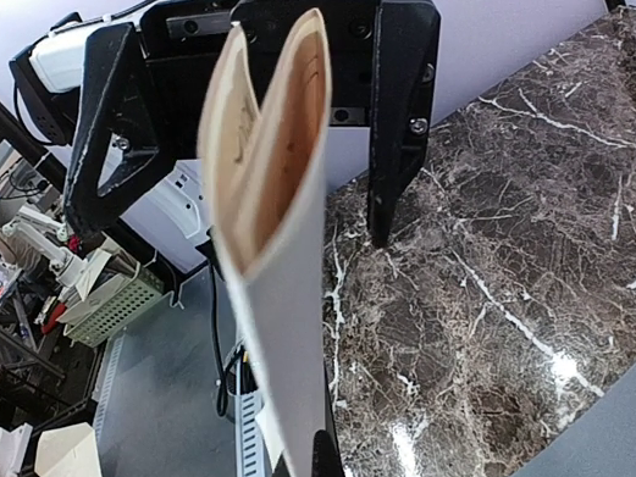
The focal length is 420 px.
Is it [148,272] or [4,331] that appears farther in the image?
[4,331]

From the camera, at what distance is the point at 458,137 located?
0.574 meters

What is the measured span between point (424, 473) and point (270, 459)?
169 mm

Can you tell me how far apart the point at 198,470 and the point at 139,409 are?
209 mm

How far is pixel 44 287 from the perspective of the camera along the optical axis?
2903 mm

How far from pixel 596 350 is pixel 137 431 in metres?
0.608

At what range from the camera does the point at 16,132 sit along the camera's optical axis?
569 millimetres

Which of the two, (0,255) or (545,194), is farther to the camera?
(0,255)

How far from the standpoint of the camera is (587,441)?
9.17 inches

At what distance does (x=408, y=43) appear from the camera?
110mm

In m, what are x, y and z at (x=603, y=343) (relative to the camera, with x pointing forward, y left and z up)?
(0.275, -0.229, -0.084)

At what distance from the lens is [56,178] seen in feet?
2.056

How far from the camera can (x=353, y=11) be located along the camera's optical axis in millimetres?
125

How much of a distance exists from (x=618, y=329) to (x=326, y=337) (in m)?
0.309

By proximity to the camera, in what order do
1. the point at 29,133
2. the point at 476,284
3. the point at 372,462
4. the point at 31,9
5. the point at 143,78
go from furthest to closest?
the point at 29,133
the point at 31,9
the point at 476,284
the point at 372,462
the point at 143,78

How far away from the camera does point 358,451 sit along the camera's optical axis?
0.348 metres

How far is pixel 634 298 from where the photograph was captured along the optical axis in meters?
0.278

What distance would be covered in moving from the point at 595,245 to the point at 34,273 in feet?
11.654

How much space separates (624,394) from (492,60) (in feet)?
1.842

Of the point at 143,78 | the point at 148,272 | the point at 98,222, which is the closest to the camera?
the point at 98,222

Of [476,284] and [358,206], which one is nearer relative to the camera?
[476,284]

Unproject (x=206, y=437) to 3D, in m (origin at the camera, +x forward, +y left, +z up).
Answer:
(0.466, 0.136, -0.247)

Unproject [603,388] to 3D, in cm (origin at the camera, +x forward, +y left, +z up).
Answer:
(25.2, -21.7, -11.3)
